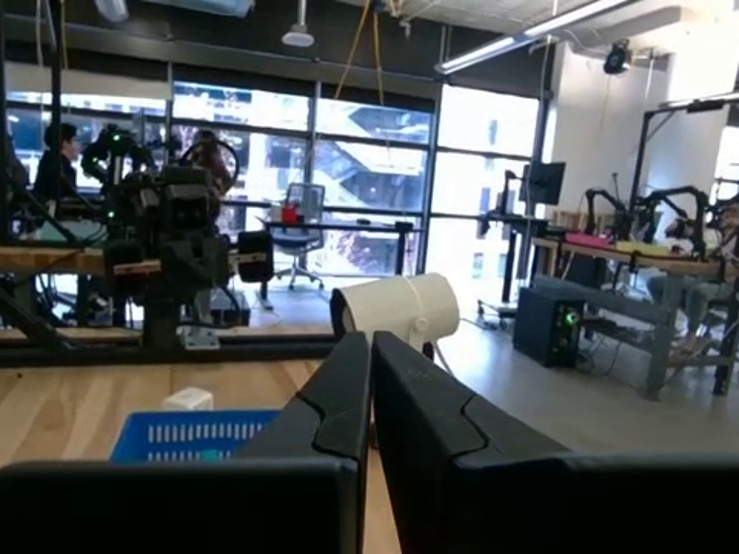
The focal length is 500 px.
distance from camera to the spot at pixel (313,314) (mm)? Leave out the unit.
3367
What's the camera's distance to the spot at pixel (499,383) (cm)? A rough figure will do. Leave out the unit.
302
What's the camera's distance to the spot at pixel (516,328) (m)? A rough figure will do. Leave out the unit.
3.65
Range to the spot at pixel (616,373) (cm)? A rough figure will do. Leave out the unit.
336
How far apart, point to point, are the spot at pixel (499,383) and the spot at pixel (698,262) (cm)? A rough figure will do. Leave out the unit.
131
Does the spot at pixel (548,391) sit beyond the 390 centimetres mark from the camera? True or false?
False
